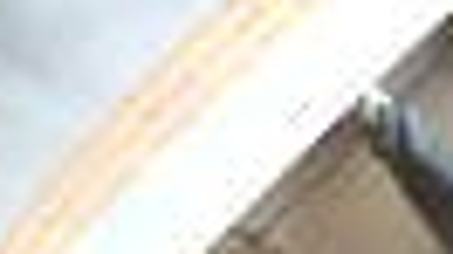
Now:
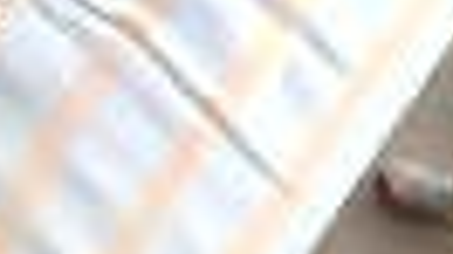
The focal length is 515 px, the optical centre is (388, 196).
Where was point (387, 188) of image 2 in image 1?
hidden
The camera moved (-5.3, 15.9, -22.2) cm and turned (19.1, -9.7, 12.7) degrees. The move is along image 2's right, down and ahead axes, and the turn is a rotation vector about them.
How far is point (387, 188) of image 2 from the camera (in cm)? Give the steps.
Match in image 1: hidden, so can't triangulate
Depth by eye ≈ 119.7 cm
